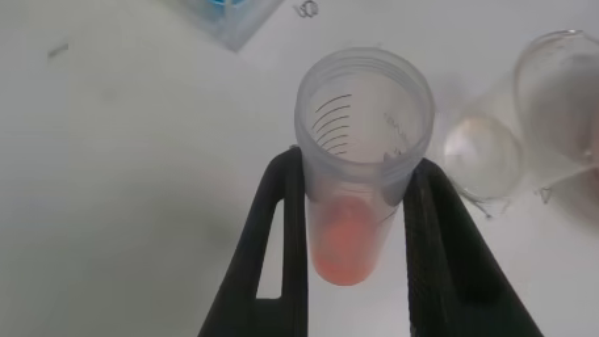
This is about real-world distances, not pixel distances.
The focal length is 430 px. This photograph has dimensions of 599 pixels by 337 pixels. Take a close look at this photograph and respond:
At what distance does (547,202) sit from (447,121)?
9.8 centimetres

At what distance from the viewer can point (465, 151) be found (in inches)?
12.52

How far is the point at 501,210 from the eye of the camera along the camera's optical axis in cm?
31.0

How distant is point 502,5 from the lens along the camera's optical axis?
366 mm

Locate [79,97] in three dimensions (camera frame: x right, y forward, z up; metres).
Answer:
(-0.154, 0.307, 0.050)

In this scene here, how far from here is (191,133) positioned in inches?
12.04

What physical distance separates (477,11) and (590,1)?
0.375 feet

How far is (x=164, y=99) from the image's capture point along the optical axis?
1.023 feet

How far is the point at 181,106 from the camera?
0.311 m

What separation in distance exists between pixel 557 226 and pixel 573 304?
0.058 metres

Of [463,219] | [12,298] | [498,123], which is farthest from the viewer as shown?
[498,123]

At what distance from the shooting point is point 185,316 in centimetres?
26.9

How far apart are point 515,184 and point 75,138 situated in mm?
319

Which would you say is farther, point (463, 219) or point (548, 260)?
point (548, 260)

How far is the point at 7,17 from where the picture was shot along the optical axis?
1.054 ft

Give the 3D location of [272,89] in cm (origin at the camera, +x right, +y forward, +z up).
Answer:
(-2.0, 32.1, 5.8)

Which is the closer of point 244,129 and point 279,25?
point 244,129
